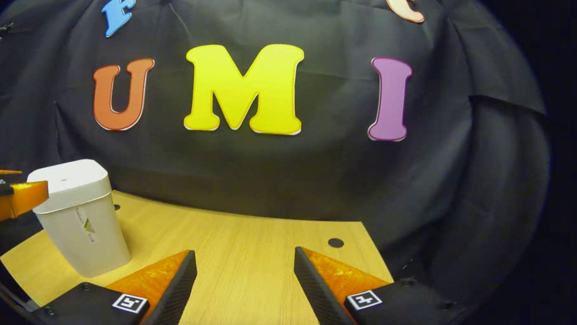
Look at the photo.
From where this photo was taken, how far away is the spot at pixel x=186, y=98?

I'd say 56.7 centimetres.

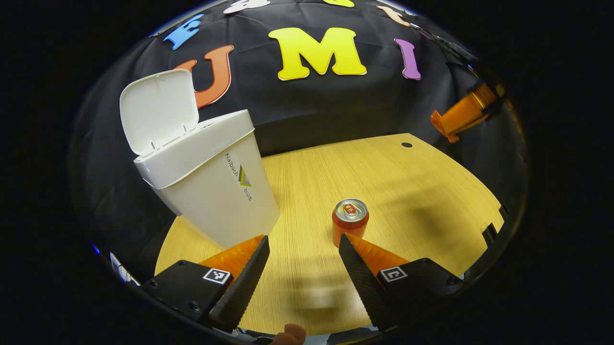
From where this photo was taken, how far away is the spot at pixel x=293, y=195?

I'd say 43.5 centimetres.

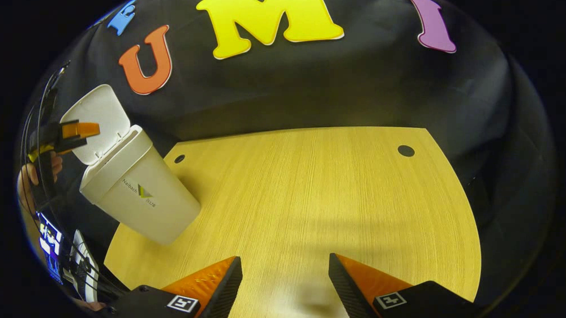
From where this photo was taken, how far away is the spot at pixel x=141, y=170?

I'd say 28.6 centimetres.

